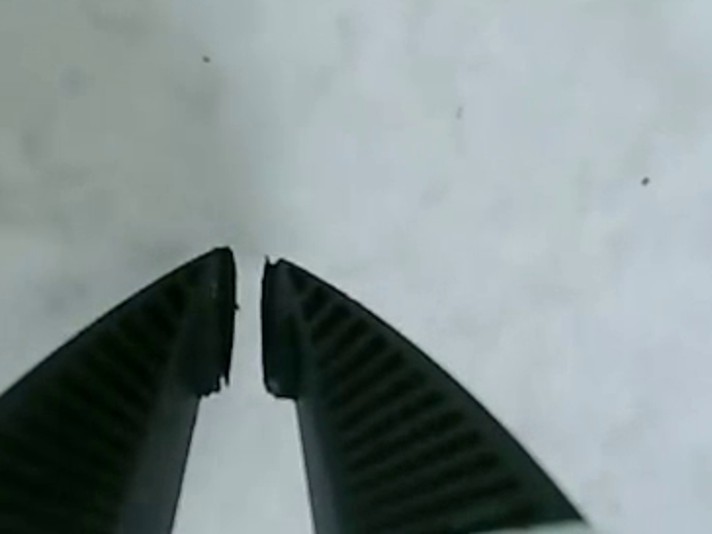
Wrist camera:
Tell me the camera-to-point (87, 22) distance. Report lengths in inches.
About 4.6 in.
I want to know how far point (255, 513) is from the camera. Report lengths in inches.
About 5.7 in.
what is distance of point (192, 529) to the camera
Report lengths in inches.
About 5.7 in.
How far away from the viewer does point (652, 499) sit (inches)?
About 6.1 in.
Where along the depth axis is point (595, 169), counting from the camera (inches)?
About 5.3 in.
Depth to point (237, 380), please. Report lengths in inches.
About 5.4 in.
